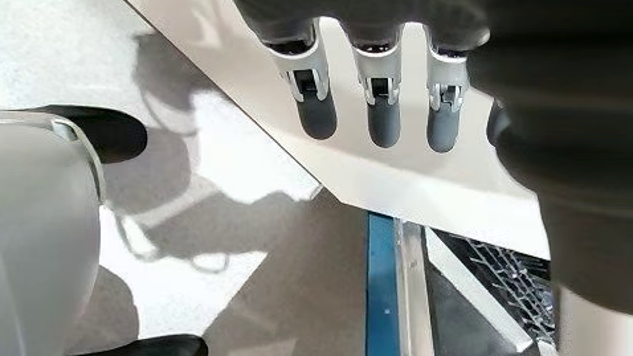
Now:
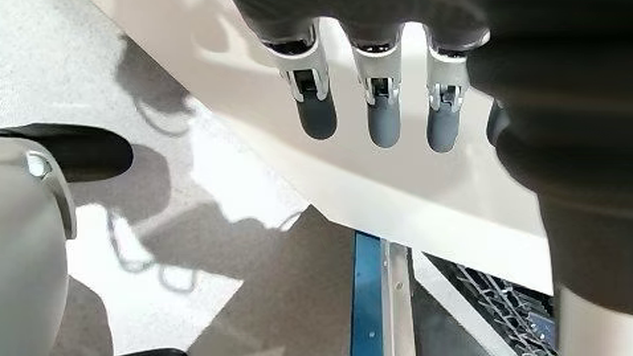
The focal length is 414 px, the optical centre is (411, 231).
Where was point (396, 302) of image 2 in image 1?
[411, 281]
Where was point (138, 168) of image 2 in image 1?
[152, 151]
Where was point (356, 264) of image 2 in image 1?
[370, 246]
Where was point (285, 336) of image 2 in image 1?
[300, 319]
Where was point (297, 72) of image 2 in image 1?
on the gripper
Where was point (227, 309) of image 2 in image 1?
[242, 291]
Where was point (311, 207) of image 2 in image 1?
[324, 189]
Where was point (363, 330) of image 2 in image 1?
[378, 310]
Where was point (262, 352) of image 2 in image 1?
[278, 335]
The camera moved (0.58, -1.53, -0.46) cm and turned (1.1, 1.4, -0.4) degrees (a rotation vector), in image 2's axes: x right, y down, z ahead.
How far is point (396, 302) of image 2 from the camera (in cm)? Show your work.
Match in image 1: (411, 281)
Lens distortion: small
With the camera's turn undone = (411, 281) rotated by (-1.1, -1.4, 0.4) degrees = (400, 289)
Disparity in y = 289 - 302 = -13 px
Pixels from centre = 289 - 231 = 58 px
Depth = (focal length * move down - pixels from centre * move ahead) / disparity = (414 * (-1.53) - 58 * (-0.46)) / (-13) = (-633.42 - (-26.68)) / (-13) = -606.74 / (-13) = 46.7 cm
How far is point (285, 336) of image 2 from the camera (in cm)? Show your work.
Match in image 1: (300, 319)
Lens distortion: small
With the camera's turn undone = (300, 319) rotated by (-1.1, -1.4, 0.4) degrees = (288, 327)
Disparity in y = 327 - 336 = -9 px, too small to triangulate
Estimated depth: about 73.0 cm
